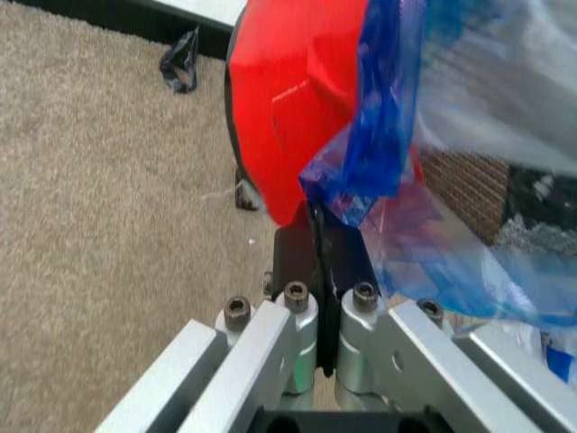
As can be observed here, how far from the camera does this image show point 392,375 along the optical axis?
8.0 cm

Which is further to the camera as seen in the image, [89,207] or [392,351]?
[89,207]

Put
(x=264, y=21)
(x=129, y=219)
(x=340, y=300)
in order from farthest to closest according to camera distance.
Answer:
(x=129, y=219) → (x=264, y=21) → (x=340, y=300)

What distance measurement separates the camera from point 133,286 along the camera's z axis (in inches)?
12.87

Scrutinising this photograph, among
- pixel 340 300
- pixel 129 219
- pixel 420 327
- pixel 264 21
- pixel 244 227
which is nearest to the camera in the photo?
pixel 420 327

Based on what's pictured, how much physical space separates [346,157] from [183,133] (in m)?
0.354

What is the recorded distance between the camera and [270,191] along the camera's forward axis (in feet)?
0.730

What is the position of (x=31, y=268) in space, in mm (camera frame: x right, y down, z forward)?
(-255, 37, 288)

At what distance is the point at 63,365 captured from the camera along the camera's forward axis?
10.91 inches

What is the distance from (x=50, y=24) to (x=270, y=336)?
466 millimetres

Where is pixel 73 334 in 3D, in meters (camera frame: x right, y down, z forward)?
(-0.213, 0.086, 0.288)

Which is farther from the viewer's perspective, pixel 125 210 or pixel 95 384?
pixel 125 210

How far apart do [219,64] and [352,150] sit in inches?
16.94

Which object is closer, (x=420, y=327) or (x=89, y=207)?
(x=420, y=327)

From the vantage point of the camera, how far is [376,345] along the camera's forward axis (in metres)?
0.085

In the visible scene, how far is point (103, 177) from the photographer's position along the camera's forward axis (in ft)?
1.135

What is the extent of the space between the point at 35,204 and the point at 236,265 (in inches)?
8.85

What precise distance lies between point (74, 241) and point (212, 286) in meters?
0.154

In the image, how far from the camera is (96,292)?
1.009 feet

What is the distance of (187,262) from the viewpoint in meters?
0.364

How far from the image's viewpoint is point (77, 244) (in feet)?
1.025

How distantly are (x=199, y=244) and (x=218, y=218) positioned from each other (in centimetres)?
4.0

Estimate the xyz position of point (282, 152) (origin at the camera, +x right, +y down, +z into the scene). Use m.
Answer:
(-0.003, -0.033, 0.193)
